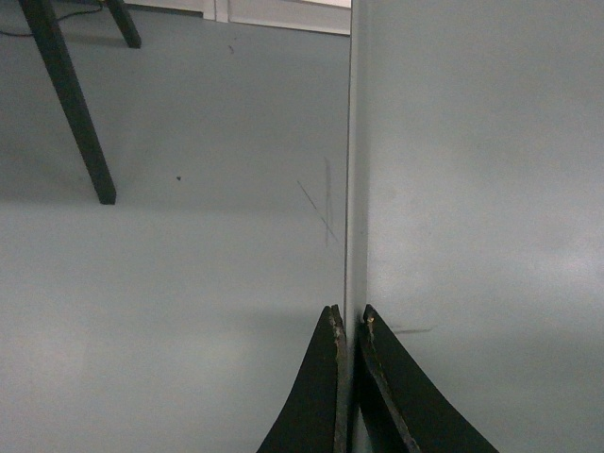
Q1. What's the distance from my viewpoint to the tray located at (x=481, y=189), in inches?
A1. 4.7in

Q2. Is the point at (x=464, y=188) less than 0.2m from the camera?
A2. Yes

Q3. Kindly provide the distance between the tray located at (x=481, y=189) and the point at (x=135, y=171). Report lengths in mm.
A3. 1049mm

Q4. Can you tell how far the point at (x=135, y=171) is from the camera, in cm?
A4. 101.9cm

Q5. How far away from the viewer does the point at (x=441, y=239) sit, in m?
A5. 0.112m

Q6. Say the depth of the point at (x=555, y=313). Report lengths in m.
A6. 0.113m

